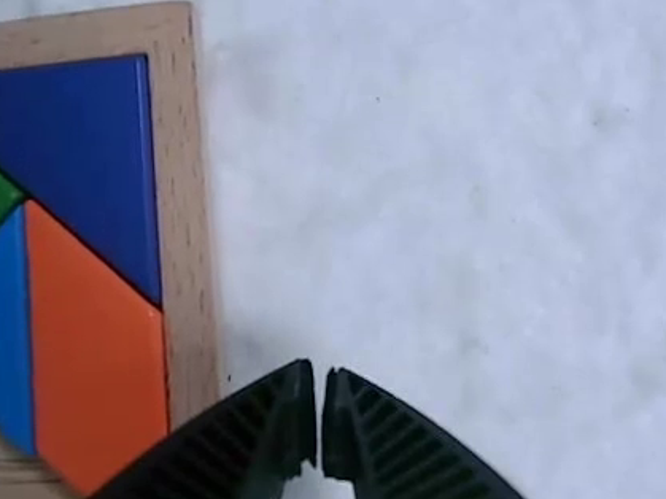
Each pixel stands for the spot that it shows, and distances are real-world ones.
| direct distance the point at [302, 255]–the point at [186, 342] | 1.1 inches |
| Euclidean distance the point at [334, 119] to the point at [644, 243] | 2.6 inches |
| the point at [588, 477] depth | 5.3 inches |
| the point at [178, 380] distance from viewpoint | 5.3 inches |
| 3D dist the point at [518, 197] to the point at [178, 380] | 3.0 inches |
